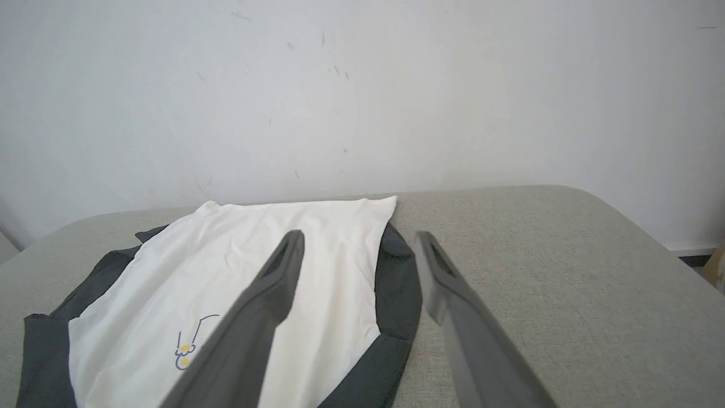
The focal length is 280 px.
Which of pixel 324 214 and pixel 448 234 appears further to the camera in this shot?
pixel 324 214

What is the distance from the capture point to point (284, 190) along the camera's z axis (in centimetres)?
69.9

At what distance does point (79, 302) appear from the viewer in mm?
326

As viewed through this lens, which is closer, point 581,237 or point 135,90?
point 581,237

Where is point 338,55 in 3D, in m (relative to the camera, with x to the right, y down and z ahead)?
(-0.042, -0.286, 0.538)

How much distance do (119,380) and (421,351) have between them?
0.277 metres

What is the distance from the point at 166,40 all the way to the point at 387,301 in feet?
2.154

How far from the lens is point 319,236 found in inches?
15.54

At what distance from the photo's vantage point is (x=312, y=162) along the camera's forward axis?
2.145ft

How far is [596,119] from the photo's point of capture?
54.7 cm

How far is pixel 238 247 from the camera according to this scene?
1.285 feet

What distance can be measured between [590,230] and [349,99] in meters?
0.466

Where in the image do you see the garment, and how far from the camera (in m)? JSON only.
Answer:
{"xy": [238, 266], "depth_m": 0.355}

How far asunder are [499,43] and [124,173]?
3.044 ft

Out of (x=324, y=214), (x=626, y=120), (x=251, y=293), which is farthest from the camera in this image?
(x=626, y=120)

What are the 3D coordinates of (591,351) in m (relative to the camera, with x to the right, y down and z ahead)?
(0.194, 0.125, 0.226)

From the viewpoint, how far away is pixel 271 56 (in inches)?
21.67

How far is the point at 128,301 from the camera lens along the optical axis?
0.312 metres

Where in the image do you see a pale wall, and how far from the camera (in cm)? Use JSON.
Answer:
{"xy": [363, 85], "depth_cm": 56.2}
